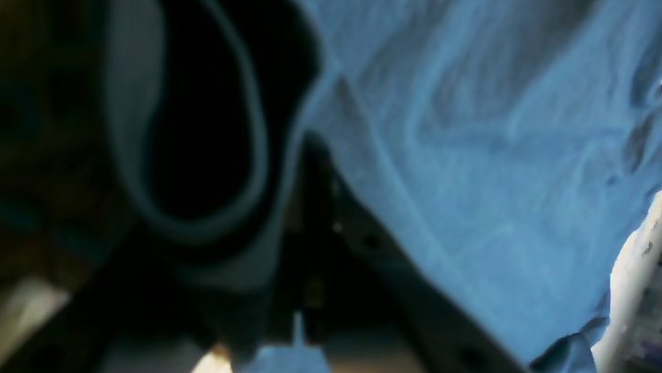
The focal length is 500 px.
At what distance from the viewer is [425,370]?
64mm

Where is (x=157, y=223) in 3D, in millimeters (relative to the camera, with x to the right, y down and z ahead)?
(-31, 7, 86)

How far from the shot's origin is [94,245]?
0.288 ft

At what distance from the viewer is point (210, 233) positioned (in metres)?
0.087

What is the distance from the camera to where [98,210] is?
0.086 meters

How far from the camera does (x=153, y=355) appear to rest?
0.252ft

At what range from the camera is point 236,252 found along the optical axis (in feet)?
0.289

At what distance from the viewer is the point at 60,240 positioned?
0.282 ft

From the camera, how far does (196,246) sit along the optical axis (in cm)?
8.6

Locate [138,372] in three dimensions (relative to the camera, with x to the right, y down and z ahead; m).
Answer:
(-0.029, 0.028, 0.071)

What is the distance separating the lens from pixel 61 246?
0.086 metres
